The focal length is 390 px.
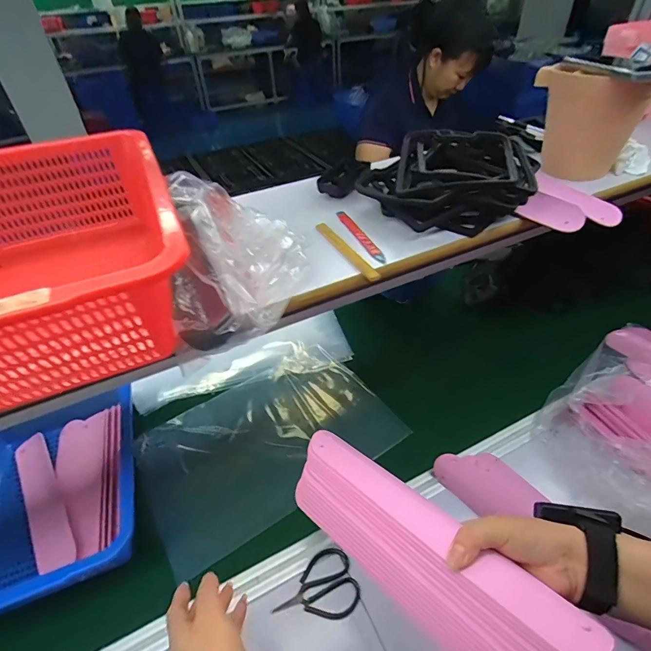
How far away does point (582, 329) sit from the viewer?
3.197 ft

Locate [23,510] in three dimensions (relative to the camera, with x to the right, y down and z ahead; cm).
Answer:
(-50.8, 31.1, 65.5)

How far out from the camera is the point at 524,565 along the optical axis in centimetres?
33.6

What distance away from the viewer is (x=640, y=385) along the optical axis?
2.262ft

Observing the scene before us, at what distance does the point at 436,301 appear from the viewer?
0.99 metres

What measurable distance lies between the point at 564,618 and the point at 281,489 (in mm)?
443

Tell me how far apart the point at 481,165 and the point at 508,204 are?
0.306 ft

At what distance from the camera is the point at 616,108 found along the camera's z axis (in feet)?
1.85

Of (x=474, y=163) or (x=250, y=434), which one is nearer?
(x=474, y=163)

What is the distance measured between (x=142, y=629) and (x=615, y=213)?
0.83 m

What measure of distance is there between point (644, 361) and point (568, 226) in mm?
396

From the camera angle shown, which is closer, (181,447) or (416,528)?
(416,528)

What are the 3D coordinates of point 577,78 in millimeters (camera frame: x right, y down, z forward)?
(350, -343, 541)

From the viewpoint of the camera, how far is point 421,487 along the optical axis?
0.65 m

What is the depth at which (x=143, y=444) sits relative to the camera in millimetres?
730

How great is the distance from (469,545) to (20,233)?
65.4 cm

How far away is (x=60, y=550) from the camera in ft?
1.88

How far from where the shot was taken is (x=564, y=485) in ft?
1.98

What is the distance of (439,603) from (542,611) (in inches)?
3.06

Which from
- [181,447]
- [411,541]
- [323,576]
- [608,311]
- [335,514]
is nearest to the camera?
[411,541]

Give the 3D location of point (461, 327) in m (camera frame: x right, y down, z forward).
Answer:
(0.358, 0.006, 1.026)

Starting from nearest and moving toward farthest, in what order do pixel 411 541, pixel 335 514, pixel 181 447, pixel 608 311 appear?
pixel 411 541, pixel 335 514, pixel 181 447, pixel 608 311
